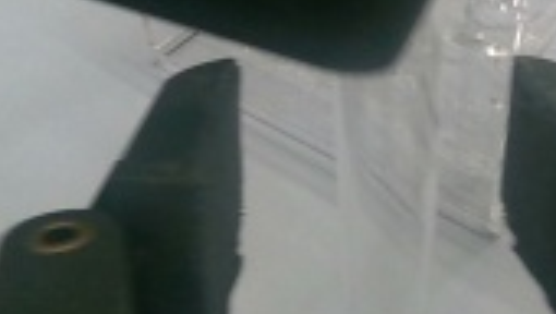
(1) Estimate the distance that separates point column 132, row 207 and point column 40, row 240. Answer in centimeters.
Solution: 0.9 centimeters
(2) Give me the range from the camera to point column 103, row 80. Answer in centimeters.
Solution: 28.5 centimeters
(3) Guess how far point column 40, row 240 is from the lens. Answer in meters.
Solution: 0.072 meters
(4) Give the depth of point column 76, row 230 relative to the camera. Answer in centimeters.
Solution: 7.3 centimeters
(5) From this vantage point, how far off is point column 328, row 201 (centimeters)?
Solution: 23.3 centimeters
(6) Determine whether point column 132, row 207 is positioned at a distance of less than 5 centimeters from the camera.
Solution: No
